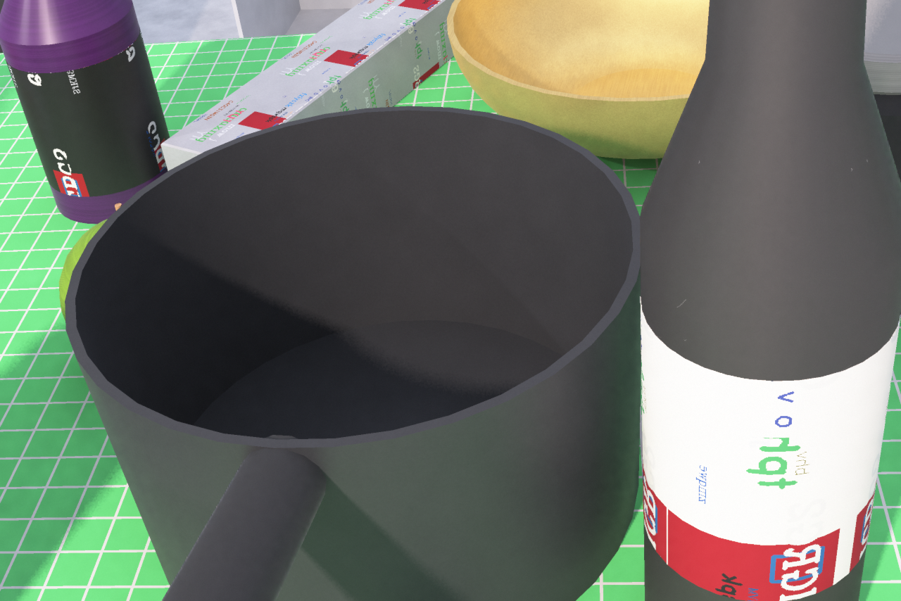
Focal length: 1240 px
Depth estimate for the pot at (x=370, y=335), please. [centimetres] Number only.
48.1
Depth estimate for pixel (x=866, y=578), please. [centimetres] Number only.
37.0
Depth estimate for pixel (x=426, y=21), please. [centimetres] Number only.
64.1
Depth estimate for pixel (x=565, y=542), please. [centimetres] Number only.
35.4
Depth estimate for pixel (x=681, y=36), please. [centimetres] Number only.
64.0
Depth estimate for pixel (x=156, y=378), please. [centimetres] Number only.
42.4
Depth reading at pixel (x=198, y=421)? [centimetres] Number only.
45.1
